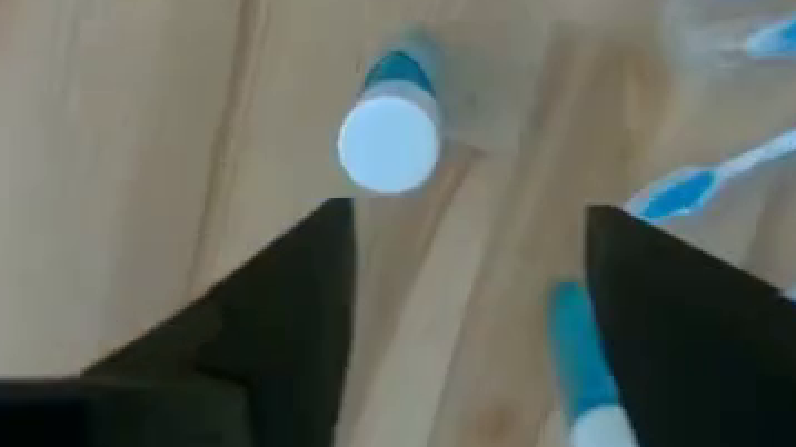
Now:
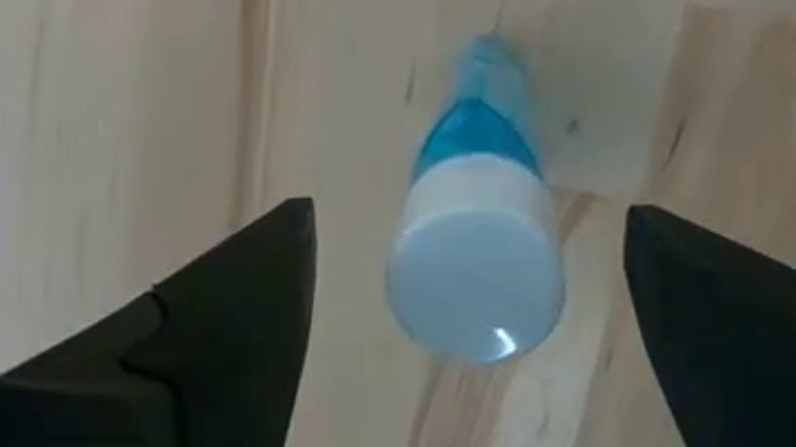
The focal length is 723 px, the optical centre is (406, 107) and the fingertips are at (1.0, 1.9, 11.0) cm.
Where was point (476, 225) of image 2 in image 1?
[395, 116]
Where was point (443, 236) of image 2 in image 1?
[376, 122]
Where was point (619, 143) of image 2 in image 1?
[502, 114]
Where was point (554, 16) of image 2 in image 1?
[465, 22]
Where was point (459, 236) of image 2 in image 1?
[385, 122]
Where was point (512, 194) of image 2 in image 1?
[418, 103]
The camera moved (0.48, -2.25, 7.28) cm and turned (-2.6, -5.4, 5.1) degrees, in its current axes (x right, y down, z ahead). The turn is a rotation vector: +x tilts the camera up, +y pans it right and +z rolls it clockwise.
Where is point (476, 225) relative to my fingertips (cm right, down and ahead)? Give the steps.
Match in image 1: (395, 116)
Lens distortion: small
With the camera's turn undone = (395, 116) rotated by (2.6, 5.4, -5.1) degrees = (463, 81)
Disparity in y = 81 − 225 = -144 px
Pixels from centre = 81 − 107 = -26 px
Depth = (focal length × move down − pixels from centre × move ahead) ÷ disparity = (723 × (-2.25) − (-26) × 7.28) ÷ (-144) = (-1626.75 − (-189.28)) ÷ (-144) = -1437.47 ÷ (-144) = 10.0 cm
Right of the camera = (x − centre x) × depth ÷ focal length = (476 − 406) × 10.0 ÷ 723 = 1.0 cm
Down from the camera = (y − centre y) × depth ÷ focal length = (225 − 107) × 10.0 ÷ 723 = 1.6 cm
From the fingertips = (right, down, depth) − fingertips = (1.0, 1.6, 10.0) − (1.0, 1.9, 11.0) = (0.0, -0.3, -1.0) cm
Is that point where the fingertips would close? yes
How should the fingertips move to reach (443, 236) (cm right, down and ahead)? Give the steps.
Match in image 1: (376, 122)
Lens distortion: small
With the camera's turn undone = (376, 122) rotated by (2.6, 5.4, -5.1) degrees = (444, 89)
Disparity in y = 89 − 236 = -147 px
Pixels from centre = 89 − 107 = -18 px
Depth = (focal length × move down − pixels from centre × move ahead) ÷ disparity = (723 × (-2.25) − (-18) × 7.28) ÷ (-147) = (-1626.75 − (-131.04)) ÷ (-147) = -1495.71 ÷ (-147) = 10.2 cm
Right of the camera = (x − centre x) × depth ÷ focal length = (443 − 406) × 10.2 ÷ 723 = 0.5 cm
Down from the camera = (y − centre y) × depth ÷ focal length = (236 − 107) × 10.2 ÷ 723 = 1.8 cm
From the fingertips = (right, down, depth) − fingertips = (0.5, 1.8, 10.2) − (1.0, 1.9, 11.0) = (-0.5, -0.1, -0.8) cm
Is that point where the fingertips would close? yes
